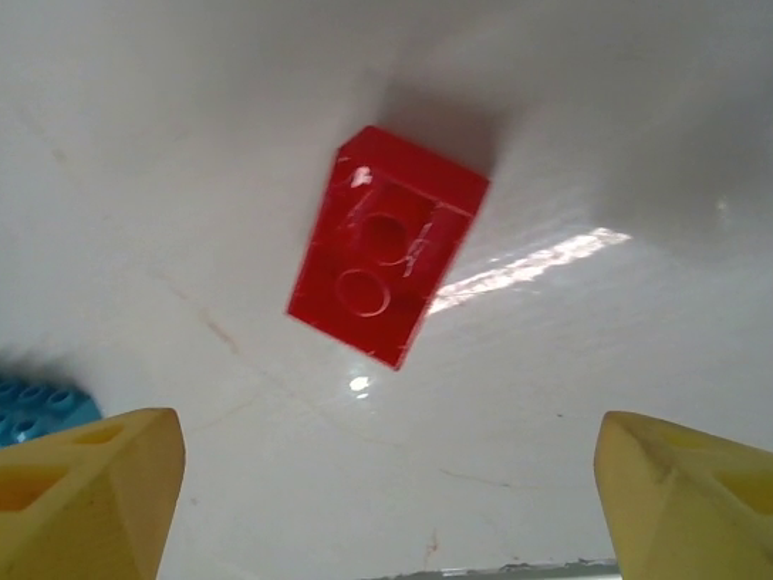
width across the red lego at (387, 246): 3.0 cm
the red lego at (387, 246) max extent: 5.0 cm
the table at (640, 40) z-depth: 10.7 cm
